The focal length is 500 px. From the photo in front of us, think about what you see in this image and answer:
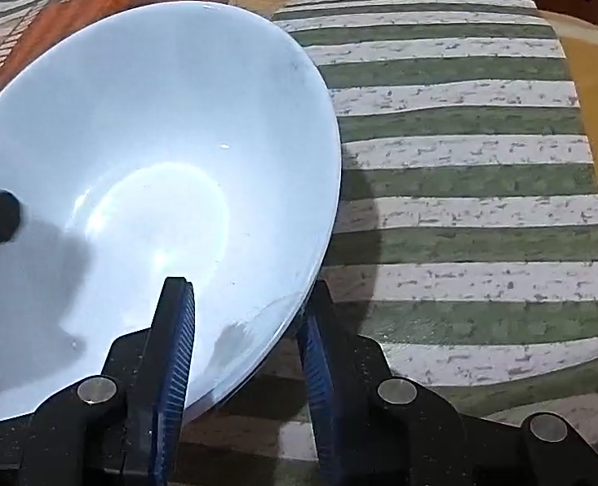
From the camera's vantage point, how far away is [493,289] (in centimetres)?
14.6

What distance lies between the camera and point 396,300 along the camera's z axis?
153mm

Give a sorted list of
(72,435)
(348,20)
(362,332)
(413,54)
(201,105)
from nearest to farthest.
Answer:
(72,435) → (362,332) → (201,105) → (413,54) → (348,20)

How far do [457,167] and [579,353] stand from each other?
7.8cm

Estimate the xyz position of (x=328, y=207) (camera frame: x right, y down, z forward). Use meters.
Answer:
(0.007, -0.009, 0.123)

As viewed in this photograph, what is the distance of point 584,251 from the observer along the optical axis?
0.145 m

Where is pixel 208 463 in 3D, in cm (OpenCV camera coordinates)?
(-2.4, 6.5, 13.5)

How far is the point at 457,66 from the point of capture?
0.194 meters

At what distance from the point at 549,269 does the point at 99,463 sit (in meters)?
0.134

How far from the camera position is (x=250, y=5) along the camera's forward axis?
0.873 feet

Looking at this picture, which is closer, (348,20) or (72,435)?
(72,435)

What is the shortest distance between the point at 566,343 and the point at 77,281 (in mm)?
166

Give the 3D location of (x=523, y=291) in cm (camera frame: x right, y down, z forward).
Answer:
(6.8, 1.6, 14.3)

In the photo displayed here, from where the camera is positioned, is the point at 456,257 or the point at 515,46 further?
the point at 515,46

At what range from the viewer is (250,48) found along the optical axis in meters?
0.155

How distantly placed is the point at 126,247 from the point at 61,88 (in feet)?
0.222

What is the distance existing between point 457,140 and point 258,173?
0.074 m

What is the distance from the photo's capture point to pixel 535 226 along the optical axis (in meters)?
0.154

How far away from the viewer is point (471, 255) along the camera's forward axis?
0.154 meters

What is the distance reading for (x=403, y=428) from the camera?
7.5 cm

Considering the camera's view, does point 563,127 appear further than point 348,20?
No

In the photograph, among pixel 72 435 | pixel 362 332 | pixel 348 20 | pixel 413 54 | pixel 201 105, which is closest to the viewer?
pixel 72 435

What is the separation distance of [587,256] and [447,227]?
0.049 meters
